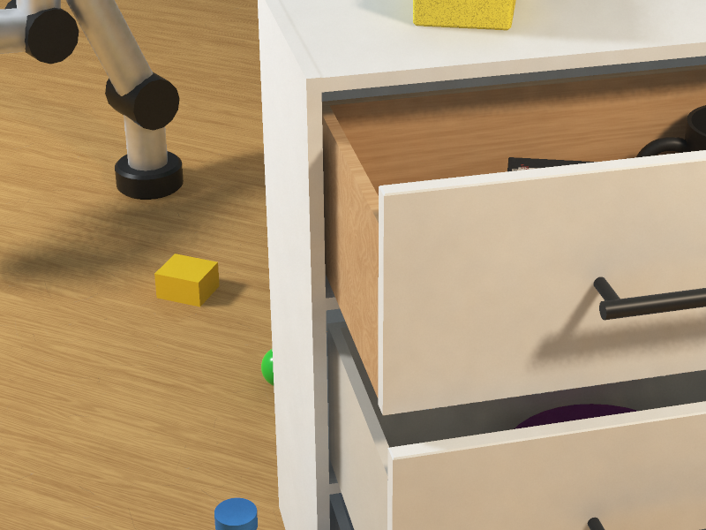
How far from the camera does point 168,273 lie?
5.195 feet

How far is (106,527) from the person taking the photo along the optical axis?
4.109 ft

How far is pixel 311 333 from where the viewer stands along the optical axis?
3.169 ft

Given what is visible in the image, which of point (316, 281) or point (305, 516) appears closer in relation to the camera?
point (316, 281)

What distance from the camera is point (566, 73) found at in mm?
1122

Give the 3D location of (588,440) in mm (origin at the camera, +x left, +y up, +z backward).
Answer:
(-143, -107, -844)

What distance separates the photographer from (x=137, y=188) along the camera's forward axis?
180.4 cm

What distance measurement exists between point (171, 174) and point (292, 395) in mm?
768

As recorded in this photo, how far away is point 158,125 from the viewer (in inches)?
69.86

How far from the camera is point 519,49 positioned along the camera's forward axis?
912 millimetres

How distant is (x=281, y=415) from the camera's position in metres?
1.184

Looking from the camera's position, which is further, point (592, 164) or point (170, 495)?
point (170, 495)

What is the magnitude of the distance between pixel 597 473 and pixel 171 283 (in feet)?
2.668

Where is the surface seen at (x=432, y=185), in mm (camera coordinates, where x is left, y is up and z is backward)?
(-44, 44, -766)

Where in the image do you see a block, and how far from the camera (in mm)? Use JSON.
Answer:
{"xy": [187, 280], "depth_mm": 1570}

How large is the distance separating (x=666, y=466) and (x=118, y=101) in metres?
1.080

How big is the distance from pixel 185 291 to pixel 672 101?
0.736 metres

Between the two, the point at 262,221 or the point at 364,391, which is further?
the point at 262,221
